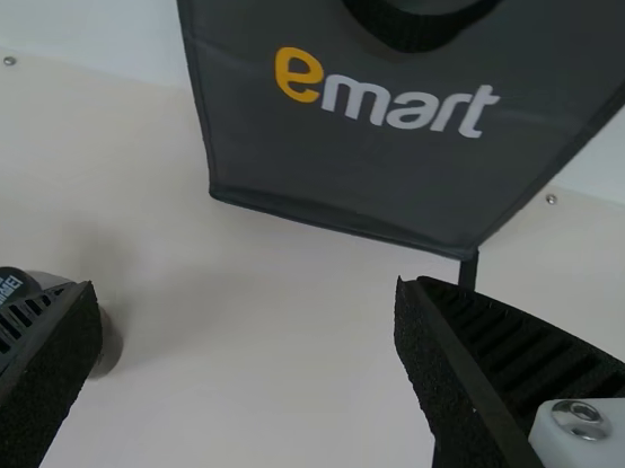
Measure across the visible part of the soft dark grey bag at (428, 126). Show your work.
True size ≈ 30.1 cm
Endpoints: (202, 126), (600, 126)
Size in the image = 600 - 202 = 398 px
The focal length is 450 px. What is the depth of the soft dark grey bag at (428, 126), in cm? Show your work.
Depth = focal length · true size / size in the image = 450 · 30.1 / 398 = 34.0 cm
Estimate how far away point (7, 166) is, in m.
0.503
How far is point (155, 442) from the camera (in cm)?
39.4
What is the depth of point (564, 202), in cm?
51.6
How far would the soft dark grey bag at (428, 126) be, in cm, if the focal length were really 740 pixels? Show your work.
Depth = focal length · true size / size in the image = 740 · 30.1 / 398 = 56.0 cm
